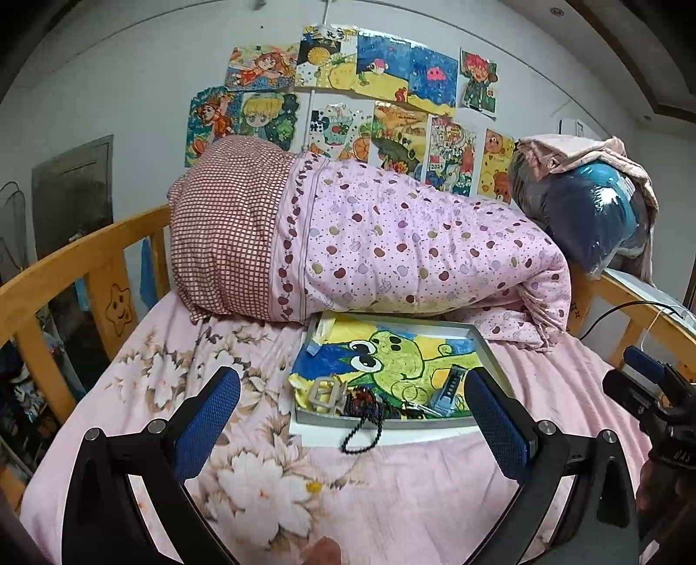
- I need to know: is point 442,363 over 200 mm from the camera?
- yes
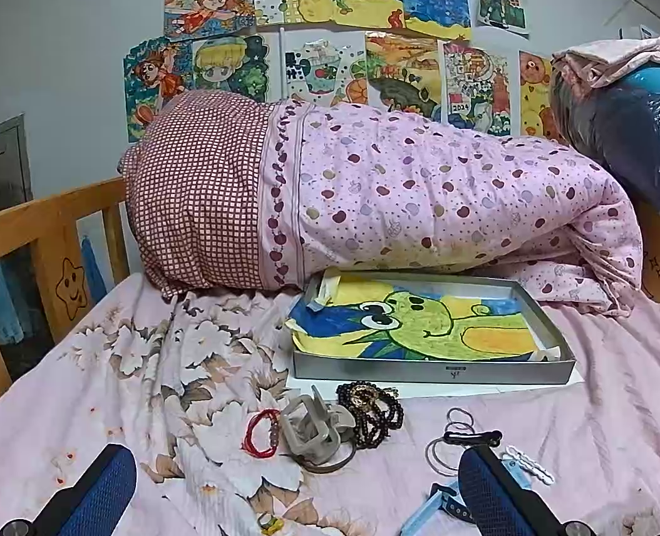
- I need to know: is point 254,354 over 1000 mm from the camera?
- no
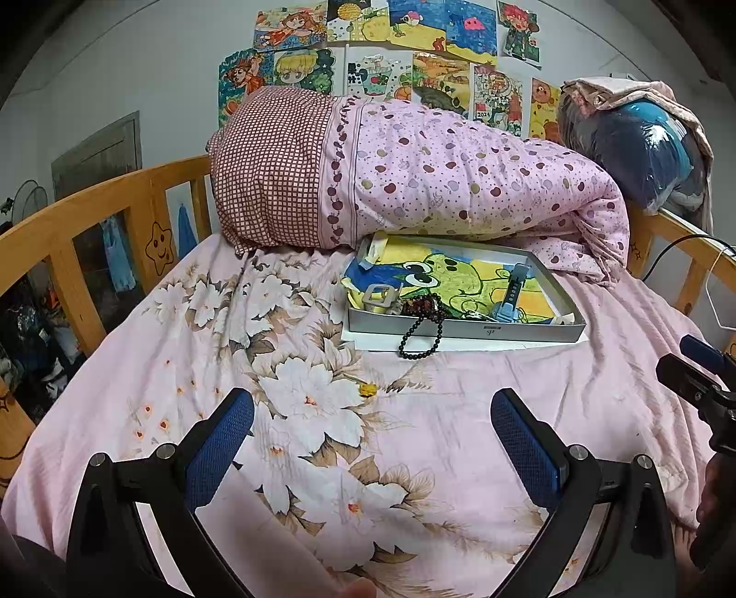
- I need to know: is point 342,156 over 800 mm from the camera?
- no
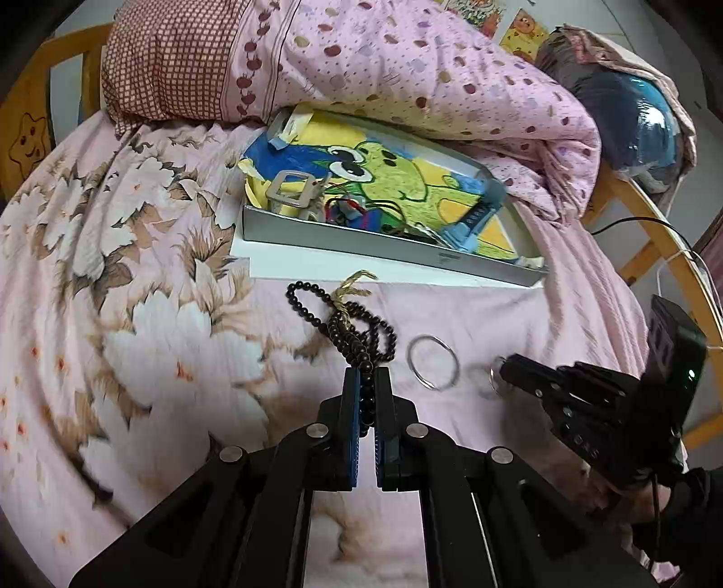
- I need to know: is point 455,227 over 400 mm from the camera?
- no
